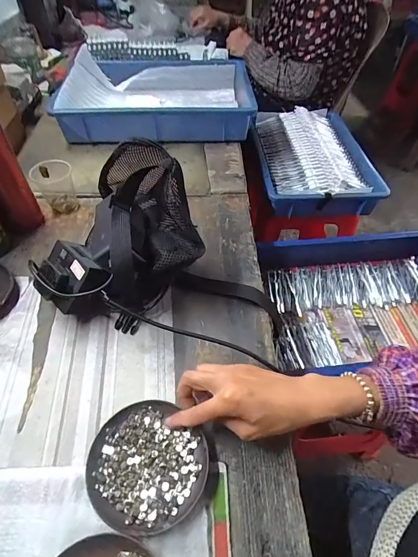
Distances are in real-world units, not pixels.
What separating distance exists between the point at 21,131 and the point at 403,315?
91.3 cm

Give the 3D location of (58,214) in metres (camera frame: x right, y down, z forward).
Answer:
(-0.263, -0.112, 0.563)

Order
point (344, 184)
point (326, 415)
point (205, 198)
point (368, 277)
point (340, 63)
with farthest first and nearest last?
1. point (340, 63)
2. point (344, 184)
3. point (368, 277)
4. point (205, 198)
5. point (326, 415)

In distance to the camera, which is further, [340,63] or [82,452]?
[340,63]

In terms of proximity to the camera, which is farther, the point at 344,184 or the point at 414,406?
the point at 344,184

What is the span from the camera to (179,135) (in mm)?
695

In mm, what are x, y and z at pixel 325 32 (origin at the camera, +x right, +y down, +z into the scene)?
(328, -690, 912)

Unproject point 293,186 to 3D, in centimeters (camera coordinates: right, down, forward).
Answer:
(20.6, -22.3, 78.3)

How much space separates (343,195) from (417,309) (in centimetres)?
29.7

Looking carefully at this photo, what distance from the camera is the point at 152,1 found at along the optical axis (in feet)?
3.431

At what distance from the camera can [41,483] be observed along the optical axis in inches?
12.43

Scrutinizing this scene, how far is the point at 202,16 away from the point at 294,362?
118.4cm

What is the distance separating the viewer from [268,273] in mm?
690

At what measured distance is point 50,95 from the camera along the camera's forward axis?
2.808ft

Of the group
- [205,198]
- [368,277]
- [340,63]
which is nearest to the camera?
[205,198]

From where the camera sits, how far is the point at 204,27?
1136 millimetres

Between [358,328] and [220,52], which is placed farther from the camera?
[220,52]

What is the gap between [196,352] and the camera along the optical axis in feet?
1.359

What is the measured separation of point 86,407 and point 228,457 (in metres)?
0.169

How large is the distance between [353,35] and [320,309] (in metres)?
0.894

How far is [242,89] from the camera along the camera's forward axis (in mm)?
748

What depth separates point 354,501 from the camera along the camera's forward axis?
416 millimetres

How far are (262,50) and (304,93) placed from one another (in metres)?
0.180
